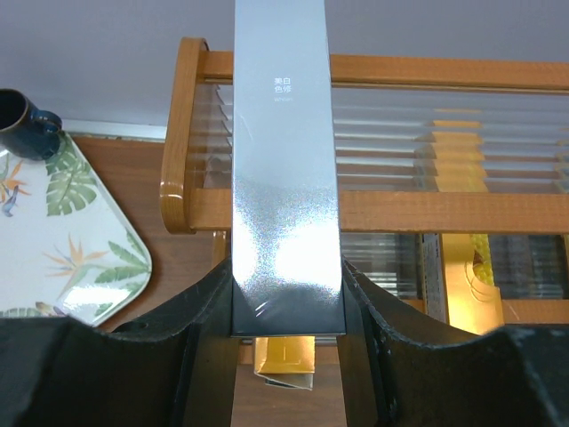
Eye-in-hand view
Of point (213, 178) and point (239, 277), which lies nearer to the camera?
point (239, 277)
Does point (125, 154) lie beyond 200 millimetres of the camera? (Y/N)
Y
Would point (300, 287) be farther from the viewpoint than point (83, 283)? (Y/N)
N
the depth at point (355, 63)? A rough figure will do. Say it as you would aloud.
one hundred ninety-four millimetres
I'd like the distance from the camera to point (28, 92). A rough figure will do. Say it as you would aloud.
four hundred seventy-four millimetres
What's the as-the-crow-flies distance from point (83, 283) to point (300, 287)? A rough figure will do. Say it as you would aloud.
four hundred thirteen millimetres
